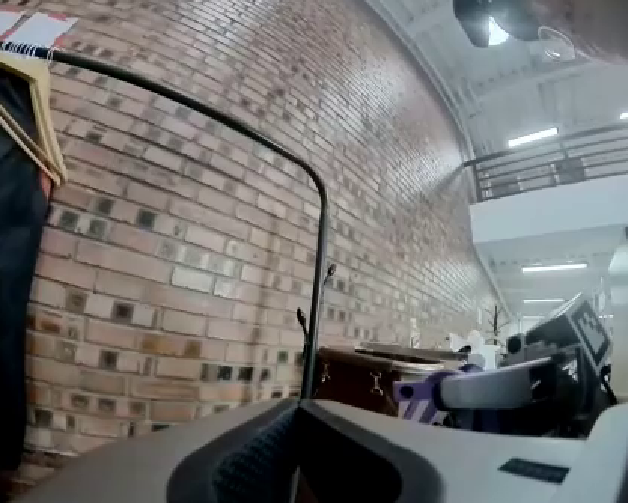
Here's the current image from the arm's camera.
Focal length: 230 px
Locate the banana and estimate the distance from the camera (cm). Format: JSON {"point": null, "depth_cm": null}
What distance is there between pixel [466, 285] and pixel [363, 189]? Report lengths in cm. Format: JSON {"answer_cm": 220.9}
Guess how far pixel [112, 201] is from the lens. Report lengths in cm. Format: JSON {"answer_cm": 46.2}
